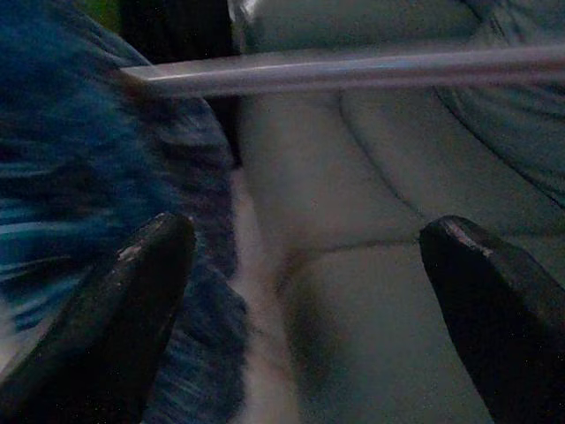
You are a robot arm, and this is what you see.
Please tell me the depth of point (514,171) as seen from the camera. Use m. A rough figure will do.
About 0.68 m
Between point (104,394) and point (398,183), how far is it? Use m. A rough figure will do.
About 0.60 m
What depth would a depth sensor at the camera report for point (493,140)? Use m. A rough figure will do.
About 0.72 m
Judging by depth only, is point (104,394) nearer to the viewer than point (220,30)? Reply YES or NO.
YES
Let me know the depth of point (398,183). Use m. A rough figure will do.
About 0.61 m
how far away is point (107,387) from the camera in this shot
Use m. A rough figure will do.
About 0.06 m
